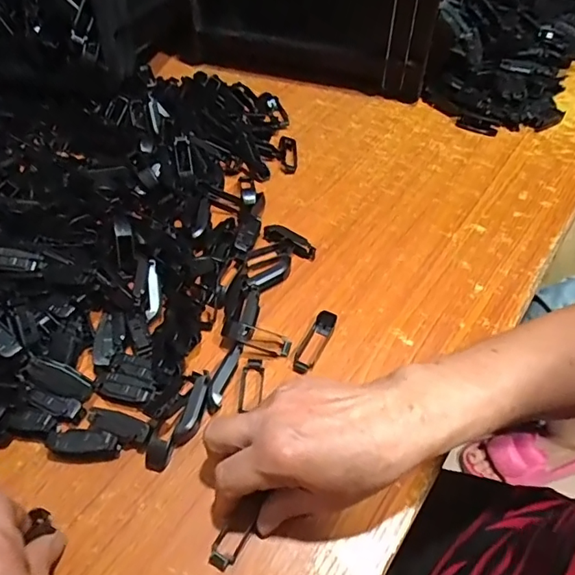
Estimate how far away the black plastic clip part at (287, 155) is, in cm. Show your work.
Opposite edges: (287, 136), (288, 174)
True span: about 4.3 cm
Span in pixels = sqrt((288 - 287)^2 + (174 - 136)^2) = 38 px
Focal length: about 500 px
Distance from the camera = focal length * true span / span in pixels = 500 * 4.3 / 38 = 56.6 cm
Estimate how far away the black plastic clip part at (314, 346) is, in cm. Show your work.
Opposite edges: (332, 312), (297, 373)
True span: about 5.7 cm
Span in pixels = sqrt((332 - 297)^2 + (373 - 312)^2) = 70 px
Distance from the camera = focal length * true span / span in pixels = 500 * 5.7 / 70 = 40.7 cm
